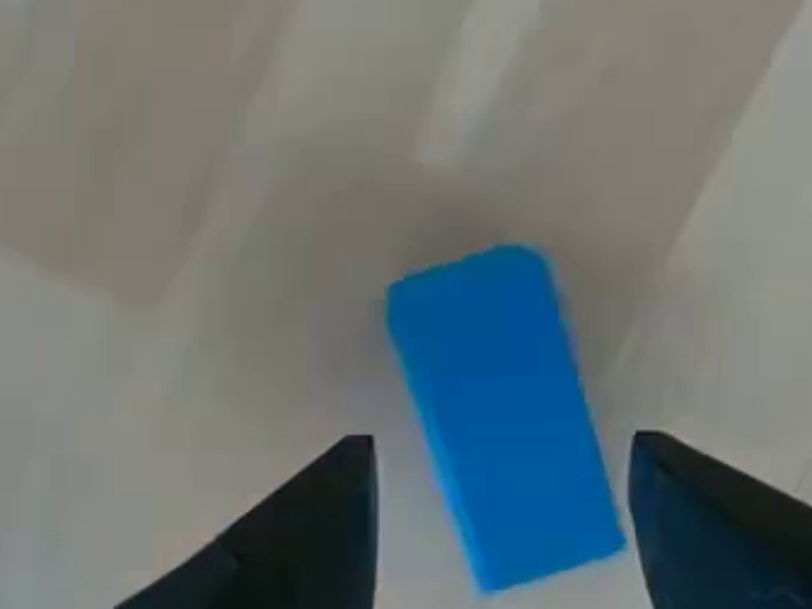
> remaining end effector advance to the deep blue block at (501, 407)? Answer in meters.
0.038 metres
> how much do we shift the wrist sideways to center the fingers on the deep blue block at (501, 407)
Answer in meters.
0.004 metres right
